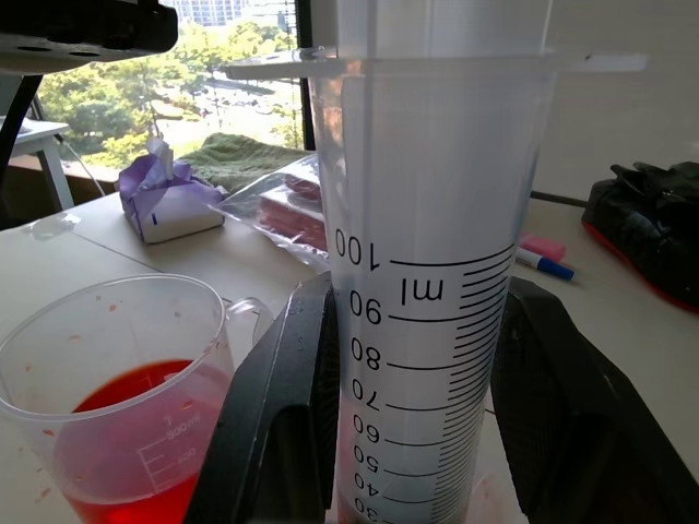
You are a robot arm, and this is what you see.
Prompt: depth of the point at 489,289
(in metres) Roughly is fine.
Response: 0.07 metres

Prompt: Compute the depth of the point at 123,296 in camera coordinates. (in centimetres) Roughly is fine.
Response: 21 centimetres

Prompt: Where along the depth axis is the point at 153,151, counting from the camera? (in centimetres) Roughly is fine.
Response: 44 centimetres

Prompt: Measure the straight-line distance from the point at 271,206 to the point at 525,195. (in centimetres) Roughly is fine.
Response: 39 centimetres

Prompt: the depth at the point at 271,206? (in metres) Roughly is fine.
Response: 0.44 metres

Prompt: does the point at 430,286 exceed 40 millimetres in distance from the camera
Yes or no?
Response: Yes

